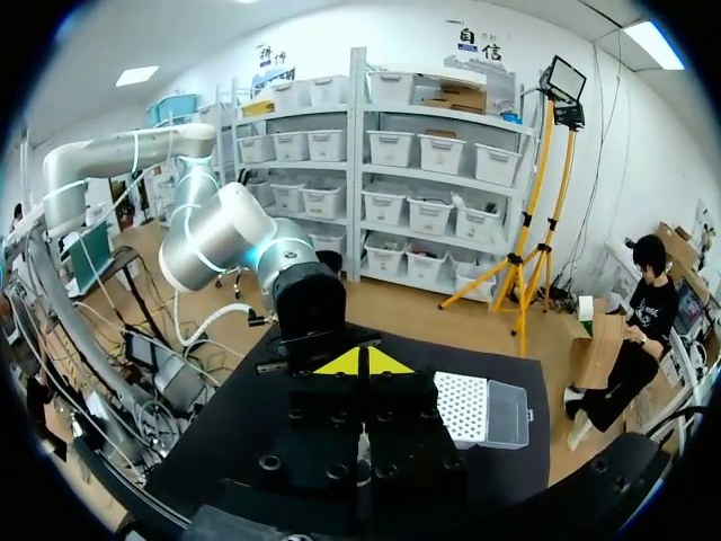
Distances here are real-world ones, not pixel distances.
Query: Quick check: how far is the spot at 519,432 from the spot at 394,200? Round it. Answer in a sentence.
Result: Measured in 3D, the distance from the spot at 519,432 to the spot at 394,200 is 1.4 m.
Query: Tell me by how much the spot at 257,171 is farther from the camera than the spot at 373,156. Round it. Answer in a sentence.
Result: The distance from the camera to the spot at 257,171 exceeds that to the spot at 373,156 by 0.7 m.
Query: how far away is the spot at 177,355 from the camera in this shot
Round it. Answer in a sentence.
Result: Relative to the camera, the spot at 177,355 sits at a depth of 0.9 m.
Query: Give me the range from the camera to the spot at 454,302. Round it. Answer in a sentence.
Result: Looking through the camera, the spot at 454,302 is about 1.8 m away.
